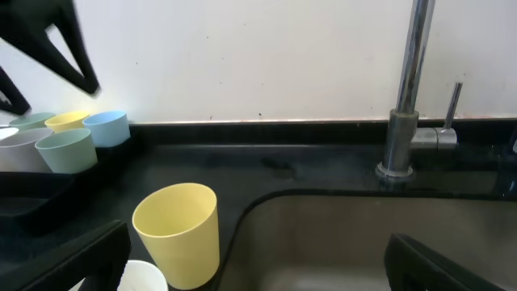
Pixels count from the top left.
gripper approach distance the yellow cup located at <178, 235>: 8.2 cm.
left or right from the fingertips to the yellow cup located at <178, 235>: Left.
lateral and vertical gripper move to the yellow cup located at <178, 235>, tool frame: Left by 6.4 cm / down by 8.5 cm.
